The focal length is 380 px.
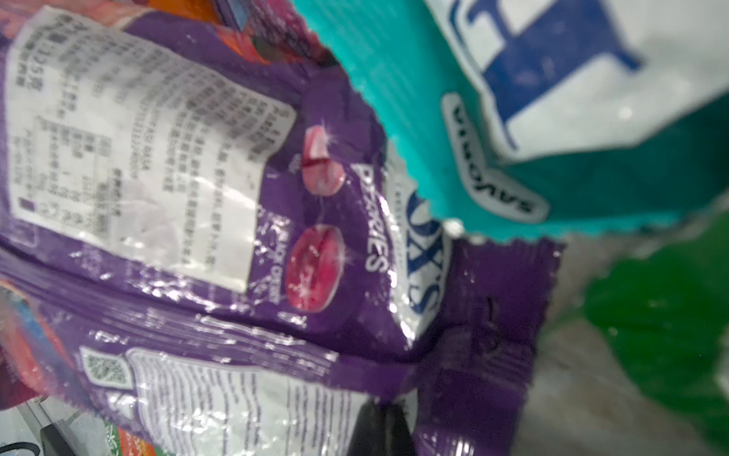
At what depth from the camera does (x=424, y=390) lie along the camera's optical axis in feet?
0.29

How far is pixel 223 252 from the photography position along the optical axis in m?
0.08

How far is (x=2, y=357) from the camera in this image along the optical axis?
0.12 m

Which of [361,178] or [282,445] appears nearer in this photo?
[361,178]

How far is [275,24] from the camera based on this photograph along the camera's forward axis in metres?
0.09

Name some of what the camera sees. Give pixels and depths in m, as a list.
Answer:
- teal packet (545, 42): 0.037 m
- purple packet (198, 244): 0.078 m

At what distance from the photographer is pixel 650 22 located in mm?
31

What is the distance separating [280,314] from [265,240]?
1.5 cm

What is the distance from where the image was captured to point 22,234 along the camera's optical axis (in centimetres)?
8.8

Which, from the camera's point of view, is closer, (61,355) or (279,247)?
(279,247)

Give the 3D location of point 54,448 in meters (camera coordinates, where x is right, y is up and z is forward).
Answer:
(-0.296, -0.197, 0.393)

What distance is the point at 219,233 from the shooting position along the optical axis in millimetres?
77

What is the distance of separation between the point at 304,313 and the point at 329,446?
3.2cm

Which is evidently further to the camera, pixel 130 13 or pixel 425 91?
pixel 130 13

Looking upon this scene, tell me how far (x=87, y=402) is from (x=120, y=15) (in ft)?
0.30

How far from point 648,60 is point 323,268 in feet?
0.19

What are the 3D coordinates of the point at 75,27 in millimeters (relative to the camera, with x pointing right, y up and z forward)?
(-60, 40, 81)

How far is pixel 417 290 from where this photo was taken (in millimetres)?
73
